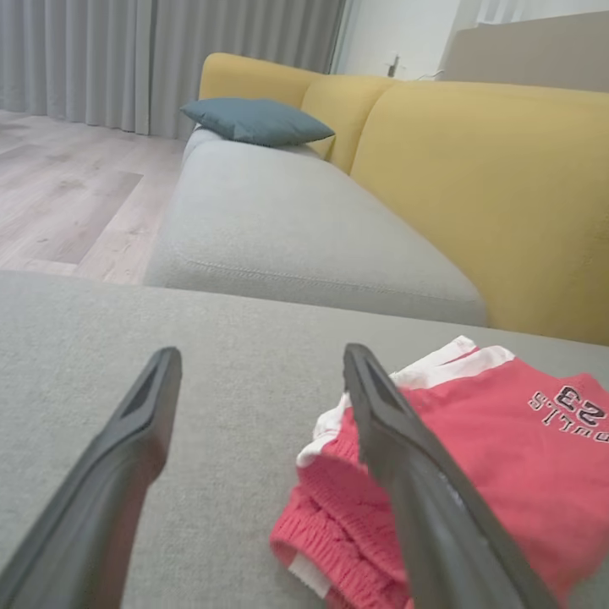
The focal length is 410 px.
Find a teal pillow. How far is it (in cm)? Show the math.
Pixel: (254, 121)
Edges: (191, 118), (326, 125)
Span in pixels = sqrt((326 - 191)^2 + (125 - 118)^2) = 135 px
Physical span ≈ 55.2 cm
Distance = focal length * physical span / span in pixels = 410 * 55.2 / 135 = 167.6 cm
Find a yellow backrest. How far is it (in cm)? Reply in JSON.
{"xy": [588, 195], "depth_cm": 57.5}
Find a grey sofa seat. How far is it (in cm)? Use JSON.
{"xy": [277, 233], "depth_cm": 67.0}
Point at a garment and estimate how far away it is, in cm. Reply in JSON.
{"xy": [551, 442], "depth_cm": 26.4}
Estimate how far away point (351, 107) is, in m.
1.624
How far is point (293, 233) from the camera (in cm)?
68.0
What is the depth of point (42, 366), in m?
0.285
